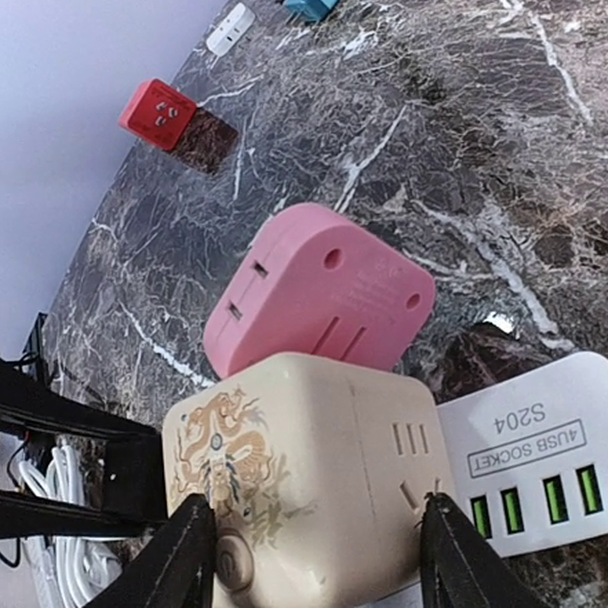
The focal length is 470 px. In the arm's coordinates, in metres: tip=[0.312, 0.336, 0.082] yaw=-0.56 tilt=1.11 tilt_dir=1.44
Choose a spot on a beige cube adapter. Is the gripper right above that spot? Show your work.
Beige cube adapter: pixel (315, 455)
Going straight down, the gripper lands at: (321, 518)
Gap right in the image ≈ 0.011 m
Gap up in the image ≈ 0.012 m
Image right, in the arm's axes = (cos(yaw), sin(yaw)) = (cos(-0.56), sin(-0.56)) = (0.847, -0.531)
Image up, in the arm's axes = (-sin(yaw), cos(yaw)) = (0.531, 0.847)
Move = gap right × image right + gap up × image up = 0.011 × (0.847, -0.531) + 0.012 × (0.531, 0.847) = (0.016, 0.004) m
Target = tip + move = (0.312, 0.336) + (0.016, 0.004) = (0.328, 0.340) m
Distance to move = √(0.016² + 0.004²) = 0.016 m
Lined up (within 0.02 m)? 0.016 < 0.02, so yes
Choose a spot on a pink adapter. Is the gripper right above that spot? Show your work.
Pink adapter: pixel (319, 287)
Going straight down, the gripper lands at: (321, 518)
Gap right in the image ≈ 0.004 m
Gap up in the image ≈ 0.053 m
Image right, in the arm's axes = (cos(yaw), sin(yaw)) = (cos(-0.56), sin(-0.56)) = (0.847, -0.531)
Image up, in the arm's axes = (-sin(yaw), cos(yaw)) = (0.531, 0.847)
Move = gap right × image right + gap up × image up = 0.004 × (0.847, -0.531) + 0.053 × (0.531, 0.847) = (0.032, 0.043) m
Target = tip + move = (0.312, 0.336) + (0.032, 0.043) = (0.344, 0.379) m
Distance to move = √(0.032² + 0.043²) = 0.054 m
Lined up (within 0.02 m)? 0.054 ≥ 0.02, so no
